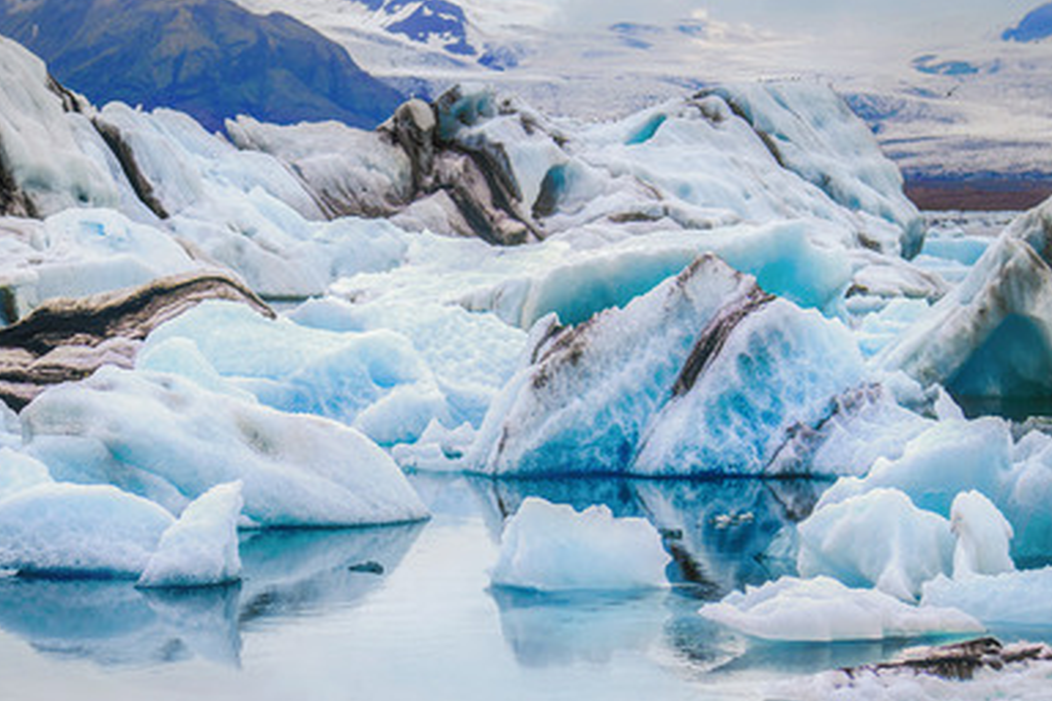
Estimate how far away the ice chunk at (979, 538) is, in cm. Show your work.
Opposite edges: (975, 490), (975, 575)
Physical span ≈ 34.4 cm
Span in the image = 575 − 490 = 85 px
Focal length ≈ 1550 px
Distance = focal length × physical span / span in the image = 1550 × 34.4 / 85 = 627.3 cm
